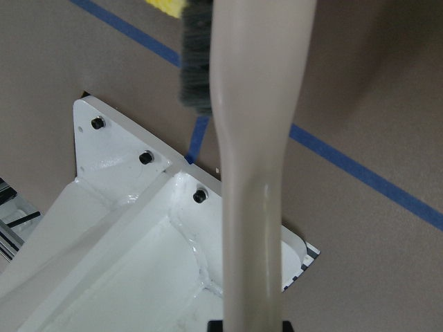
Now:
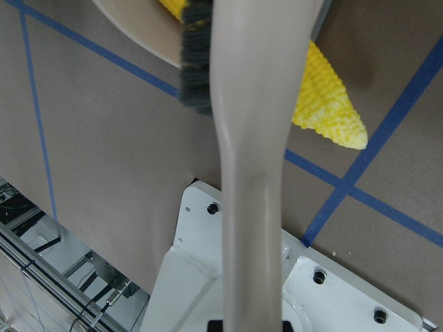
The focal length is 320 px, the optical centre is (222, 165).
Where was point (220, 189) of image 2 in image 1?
[109, 103]
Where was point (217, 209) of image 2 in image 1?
[104, 124]
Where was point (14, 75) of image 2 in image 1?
out of view
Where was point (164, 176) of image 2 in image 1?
[60, 93]
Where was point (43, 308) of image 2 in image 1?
[3, 270]
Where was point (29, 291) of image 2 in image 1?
out of view
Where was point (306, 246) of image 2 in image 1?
[190, 163]
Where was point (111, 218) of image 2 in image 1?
[28, 154]
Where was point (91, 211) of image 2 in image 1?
[11, 149]
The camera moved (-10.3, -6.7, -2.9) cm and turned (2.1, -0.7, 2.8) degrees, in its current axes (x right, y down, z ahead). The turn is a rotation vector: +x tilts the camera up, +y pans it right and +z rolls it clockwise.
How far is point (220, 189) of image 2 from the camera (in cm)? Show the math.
In image 1: (109, 103)
Lens distortion: small
Corrected for the turn = (109, 103) rotated by (-2.1, 0.7, -2.8) degrees = (111, 121)
Disparity in x = 111 - 220 = -109 px
Pixels from centre = 111 - 222 = -111 px
Depth = (focal length · move right - pixels from centre · move ahead) / disparity = (320 · (-10.3) - (-111) · (-2.9)) / (-109) = (-3296 - 321.9) / (-109) = -3617.9 / (-109) = 33.2 cm
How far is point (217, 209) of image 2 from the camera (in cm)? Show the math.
In image 1: (104, 124)
Lens distortion: small
Corrected for the turn = (104, 124) rotated by (-2.1, 0.7, -2.8) degrees = (107, 142)
Disparity in x = 107 - 217 = -110 px
Pixels from centre = 107 - 222 = -115 px
Depth = (focal length · move right - pixels from centre · move ahead) / disparity = (320 · (-10.3) - (-115) · (-2.9)) / (-110) = (-3296 - 333.5) / (-110) = -3629.5 / (-110) = 33.0 cm
